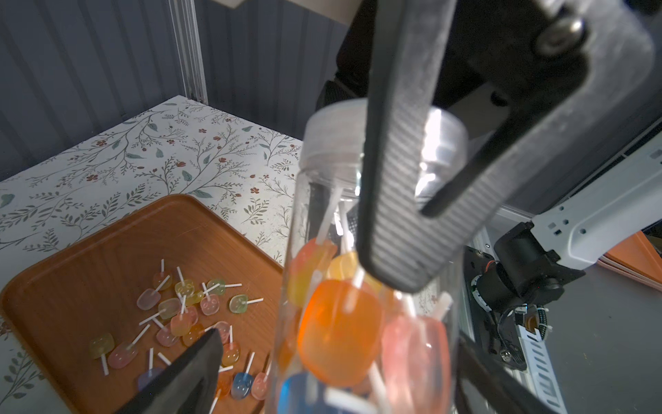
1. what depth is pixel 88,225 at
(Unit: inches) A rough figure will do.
roughly 13 in
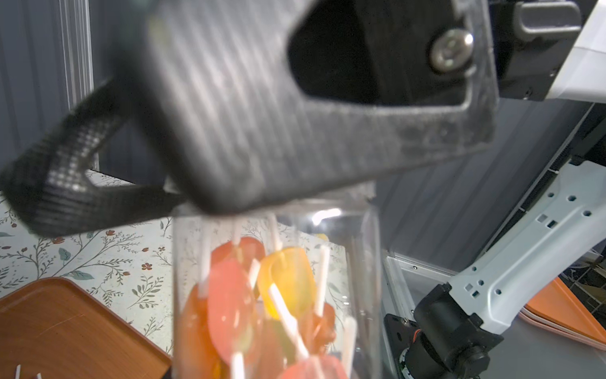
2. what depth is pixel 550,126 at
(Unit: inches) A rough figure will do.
roughly 23 in
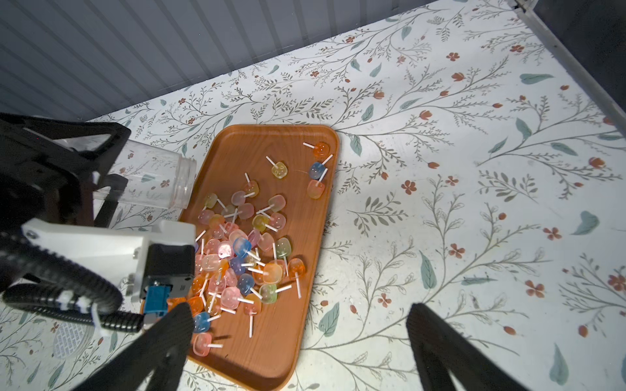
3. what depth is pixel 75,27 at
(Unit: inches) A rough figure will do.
roughly 16 in
